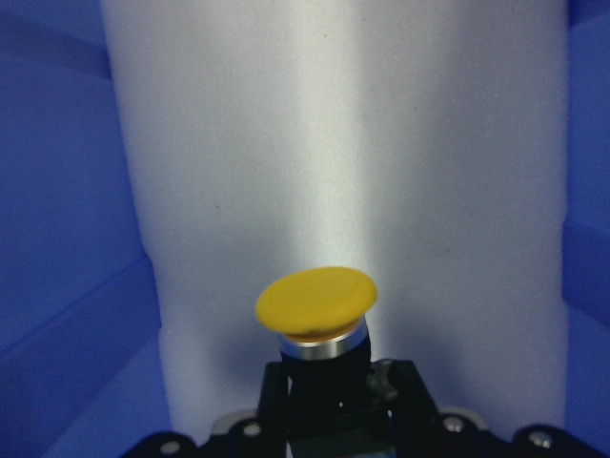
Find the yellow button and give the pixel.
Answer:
(316, 301)

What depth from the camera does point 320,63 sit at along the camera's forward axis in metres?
0.170

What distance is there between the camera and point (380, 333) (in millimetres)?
189

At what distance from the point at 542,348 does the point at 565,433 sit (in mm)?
89

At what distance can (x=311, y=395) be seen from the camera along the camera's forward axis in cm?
14.2

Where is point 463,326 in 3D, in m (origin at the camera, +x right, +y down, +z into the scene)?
(0.066, 0.041, 0.187)

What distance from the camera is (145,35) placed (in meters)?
0.169

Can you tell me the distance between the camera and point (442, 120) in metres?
0.171

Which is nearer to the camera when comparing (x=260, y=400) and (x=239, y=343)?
(x=260, y=400)

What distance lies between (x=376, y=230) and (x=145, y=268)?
0.096 m

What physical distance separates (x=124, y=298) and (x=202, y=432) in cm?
7.9

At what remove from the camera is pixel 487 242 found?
179mm

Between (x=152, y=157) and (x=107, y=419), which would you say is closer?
(x=107, y=419)

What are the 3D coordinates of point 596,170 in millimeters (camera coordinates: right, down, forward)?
(102, -21, 156)

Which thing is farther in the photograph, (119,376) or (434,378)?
(434,378)

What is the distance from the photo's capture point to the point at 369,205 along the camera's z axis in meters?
0.179

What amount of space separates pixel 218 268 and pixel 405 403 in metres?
0.093

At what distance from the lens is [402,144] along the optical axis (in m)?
0.174
